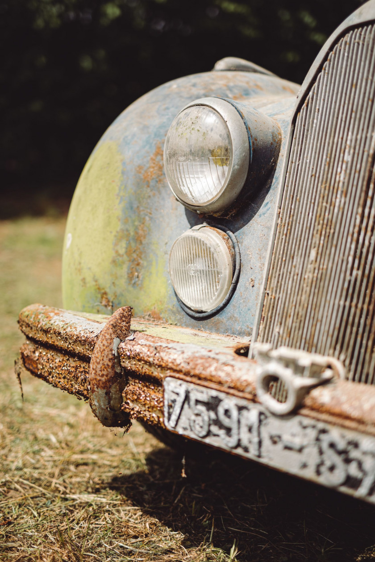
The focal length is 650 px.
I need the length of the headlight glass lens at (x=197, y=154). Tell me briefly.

A ruler laid along the headlight glass lens at (x=197, y=154) would read about 0.174 m.

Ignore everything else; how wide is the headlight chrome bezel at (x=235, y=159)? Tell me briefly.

The width across the headlight chrome bezel at (x=235, y=159) works out to 0.194 m.

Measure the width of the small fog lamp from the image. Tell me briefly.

The small fog lamp is approximately 0.153 m in width.

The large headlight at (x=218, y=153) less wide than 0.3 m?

yes

